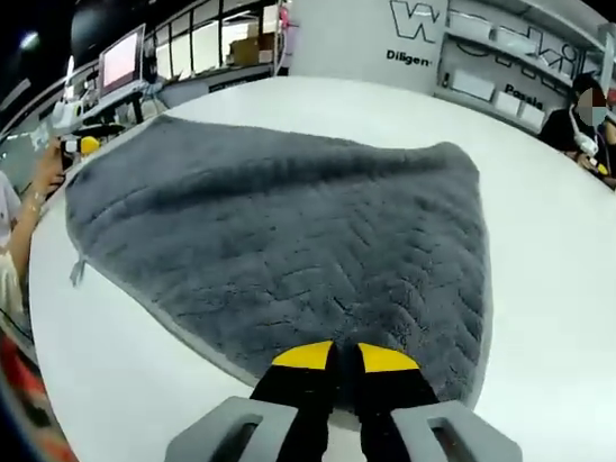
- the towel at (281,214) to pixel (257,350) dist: 4.4in.
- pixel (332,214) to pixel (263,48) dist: 130.7in.
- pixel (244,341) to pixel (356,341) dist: 2.4in.
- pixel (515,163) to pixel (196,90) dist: 99.9in.
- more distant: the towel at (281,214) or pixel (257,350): The towel at (281,214).
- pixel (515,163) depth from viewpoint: 12.3in.
